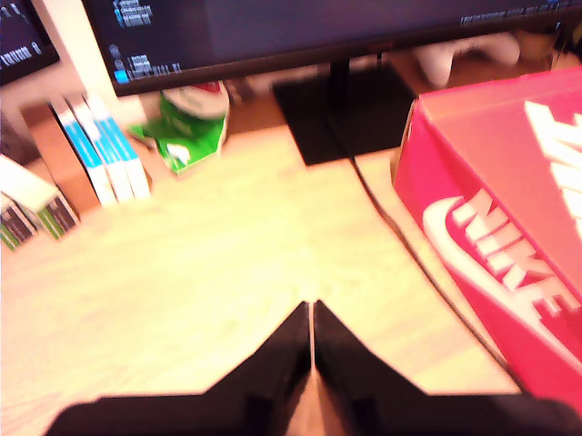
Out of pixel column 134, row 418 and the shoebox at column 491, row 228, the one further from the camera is the shoebox at column 491, row 228.
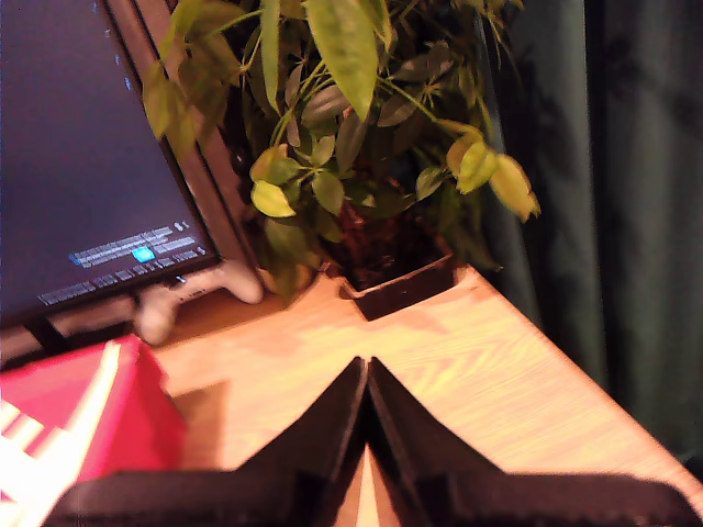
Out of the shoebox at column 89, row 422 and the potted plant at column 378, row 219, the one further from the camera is the potted plant.
